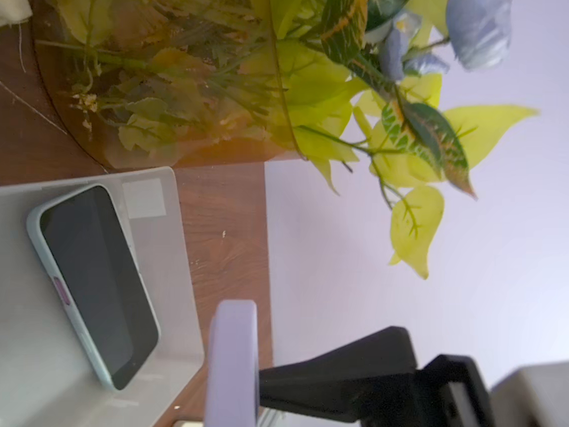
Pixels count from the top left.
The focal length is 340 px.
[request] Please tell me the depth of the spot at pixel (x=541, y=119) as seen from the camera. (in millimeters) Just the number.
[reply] 643
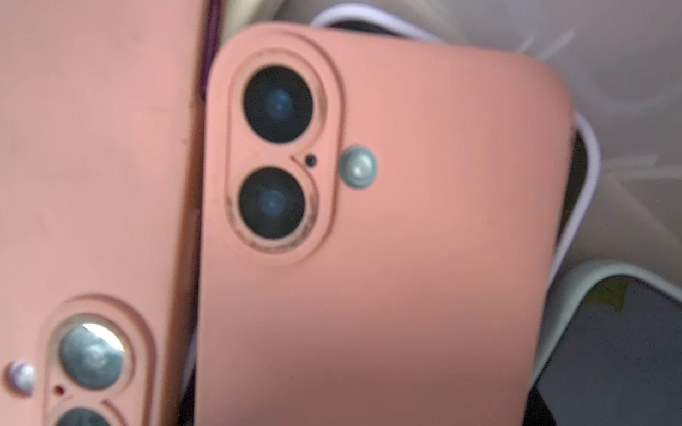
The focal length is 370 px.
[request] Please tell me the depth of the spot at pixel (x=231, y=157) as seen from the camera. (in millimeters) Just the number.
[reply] 74
